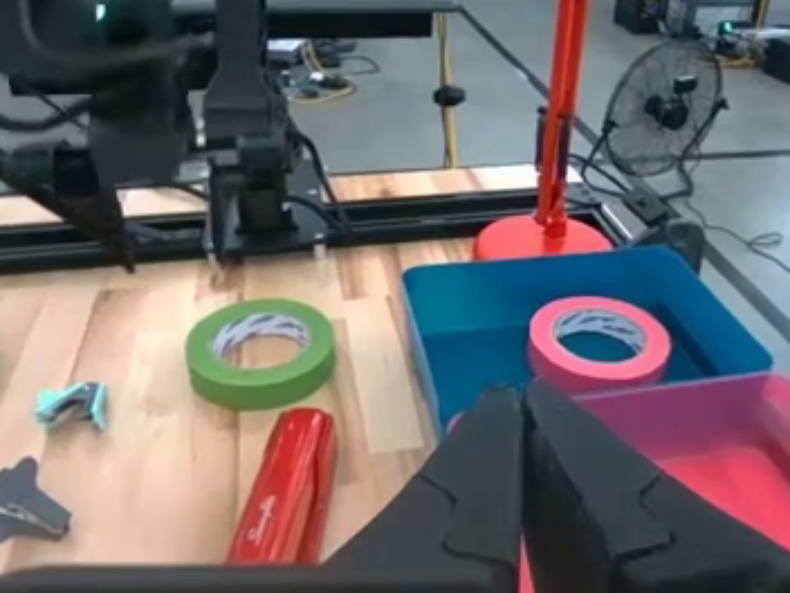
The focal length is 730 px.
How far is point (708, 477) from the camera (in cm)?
51.9
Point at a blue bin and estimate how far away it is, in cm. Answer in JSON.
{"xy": [474, 302], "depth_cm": 65.2}
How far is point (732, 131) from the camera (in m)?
3.440
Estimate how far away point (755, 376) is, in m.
0.517
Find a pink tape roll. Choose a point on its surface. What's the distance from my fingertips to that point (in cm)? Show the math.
Where the fingertips would meet: at (522, 411), depth ≈ 10.9 cm
Pink tape roll: at (575, 315), depth ≈ 64.7 cm
Forward = object depth − fingertip depth = 64.7 − 10.9 = 53.8 cm
Right of the fingertips ≈ 9.9 cm
Down from the fingertips ≈ 0.6 cm
Straight-line distance = √(forward² + right² + down²) = √(53.8² + 9.9² + 0.6²) = 54.7 cm
